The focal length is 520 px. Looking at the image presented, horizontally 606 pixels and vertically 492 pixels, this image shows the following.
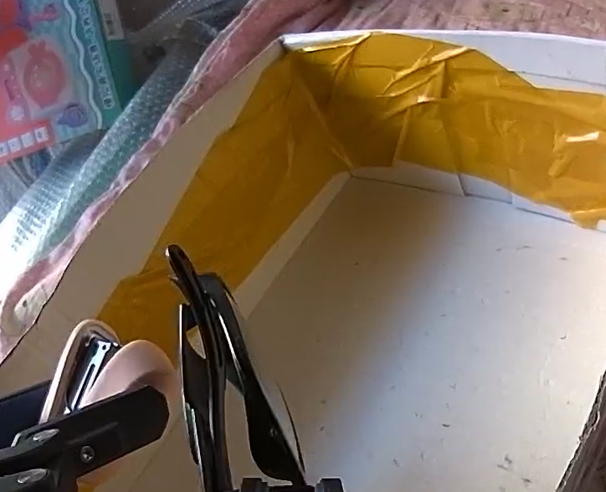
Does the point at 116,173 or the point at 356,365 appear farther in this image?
the point at 116,173

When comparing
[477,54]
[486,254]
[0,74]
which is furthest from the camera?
[0,74]

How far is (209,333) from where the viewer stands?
142 millimetres

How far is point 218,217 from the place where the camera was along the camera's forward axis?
0.30 meters

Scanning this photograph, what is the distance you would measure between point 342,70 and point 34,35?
50.4 cm

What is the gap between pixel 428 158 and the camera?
317 millimetres

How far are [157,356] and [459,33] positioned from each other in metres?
0.20

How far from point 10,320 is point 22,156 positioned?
1.186 ft

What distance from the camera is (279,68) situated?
30.7 cm

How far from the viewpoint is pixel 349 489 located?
225 millimetres

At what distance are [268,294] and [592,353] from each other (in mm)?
199

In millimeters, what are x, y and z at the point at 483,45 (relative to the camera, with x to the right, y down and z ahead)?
(87, -102, 231)

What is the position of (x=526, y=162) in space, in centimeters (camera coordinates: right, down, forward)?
(12.5, -5.2, 27.2)

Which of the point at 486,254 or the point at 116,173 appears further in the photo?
the point at 116,173

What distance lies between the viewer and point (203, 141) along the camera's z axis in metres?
0.28

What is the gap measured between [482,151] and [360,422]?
0.556 feet

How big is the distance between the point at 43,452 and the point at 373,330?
0.20 metres

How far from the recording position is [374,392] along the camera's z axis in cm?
25.7

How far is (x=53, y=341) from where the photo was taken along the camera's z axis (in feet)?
0.75

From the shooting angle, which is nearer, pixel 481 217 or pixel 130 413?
pixel 130 413

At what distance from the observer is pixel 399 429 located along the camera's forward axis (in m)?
0.24

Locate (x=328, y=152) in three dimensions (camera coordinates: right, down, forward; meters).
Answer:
(0.018, -0.066, 0.357)

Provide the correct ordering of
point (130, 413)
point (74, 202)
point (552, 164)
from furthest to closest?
point (74, 202)
point (552, 164)
point (130, 413)
